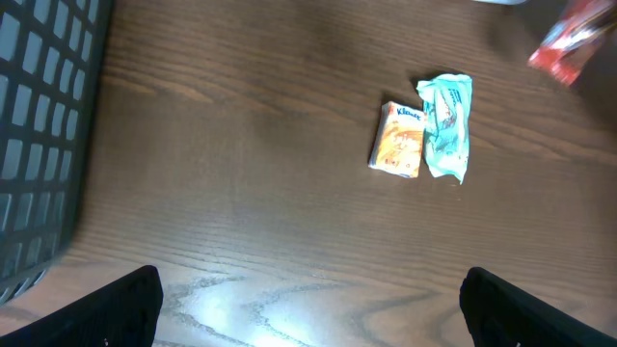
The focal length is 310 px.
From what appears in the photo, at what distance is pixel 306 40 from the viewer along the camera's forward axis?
1.180 feet

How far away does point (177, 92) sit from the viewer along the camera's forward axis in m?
0.336

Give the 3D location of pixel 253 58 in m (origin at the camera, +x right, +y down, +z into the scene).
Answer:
(-0.065, -0.130, 0.350)

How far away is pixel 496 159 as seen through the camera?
0.385 meters

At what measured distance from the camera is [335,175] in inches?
14.01

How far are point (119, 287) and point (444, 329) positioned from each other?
15.13 inches

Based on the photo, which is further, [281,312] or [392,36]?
[392,36]

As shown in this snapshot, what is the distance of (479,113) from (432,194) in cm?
11.9

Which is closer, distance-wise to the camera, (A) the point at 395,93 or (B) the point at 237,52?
(B) the point at 237,52

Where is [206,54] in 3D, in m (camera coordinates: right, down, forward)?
(-0.115, -0.132, 0.343)

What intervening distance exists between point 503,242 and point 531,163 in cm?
10.7

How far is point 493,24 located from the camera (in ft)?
1.296

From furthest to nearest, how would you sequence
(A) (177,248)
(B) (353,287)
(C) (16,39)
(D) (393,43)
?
(D) (393,43), (B) (353,287), (A) (177,248), (C) (16,39)

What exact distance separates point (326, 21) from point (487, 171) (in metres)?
0.265

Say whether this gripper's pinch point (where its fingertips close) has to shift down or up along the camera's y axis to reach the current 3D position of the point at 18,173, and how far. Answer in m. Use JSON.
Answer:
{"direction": "up", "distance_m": 0.034}

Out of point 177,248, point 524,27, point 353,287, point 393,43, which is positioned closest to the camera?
point 177,248

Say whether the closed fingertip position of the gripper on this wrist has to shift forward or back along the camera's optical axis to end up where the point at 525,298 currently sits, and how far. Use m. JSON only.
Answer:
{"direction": "back", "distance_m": 0.024}

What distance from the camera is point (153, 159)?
1.081 feet

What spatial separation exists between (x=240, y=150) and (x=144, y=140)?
101 millimetres

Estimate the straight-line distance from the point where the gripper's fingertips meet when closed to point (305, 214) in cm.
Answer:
25.4

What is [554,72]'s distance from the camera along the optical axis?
289 mm

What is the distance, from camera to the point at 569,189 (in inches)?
15.61

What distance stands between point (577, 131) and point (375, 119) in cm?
27.5

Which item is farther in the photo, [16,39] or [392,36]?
[392,36]

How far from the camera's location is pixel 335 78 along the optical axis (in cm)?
36.2

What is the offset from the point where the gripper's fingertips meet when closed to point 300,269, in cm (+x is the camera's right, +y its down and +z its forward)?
(-1.1, 7.1, 25.0)

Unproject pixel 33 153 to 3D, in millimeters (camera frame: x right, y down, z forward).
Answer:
(-203, -15, 226)
